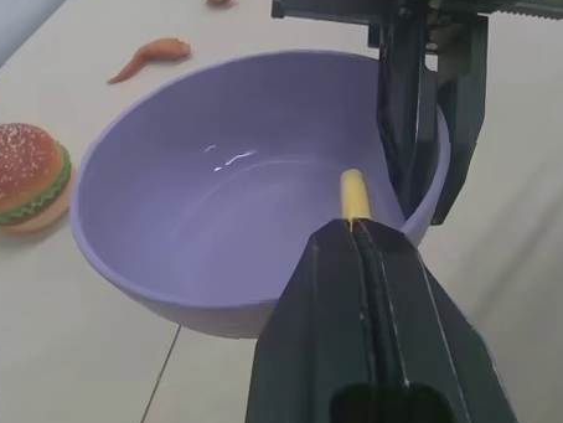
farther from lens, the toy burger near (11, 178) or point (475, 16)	toy burger near (11, 178)
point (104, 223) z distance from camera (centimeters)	16
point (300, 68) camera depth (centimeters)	19
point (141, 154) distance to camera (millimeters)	189
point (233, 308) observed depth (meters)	0.11
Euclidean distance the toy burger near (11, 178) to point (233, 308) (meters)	0.31
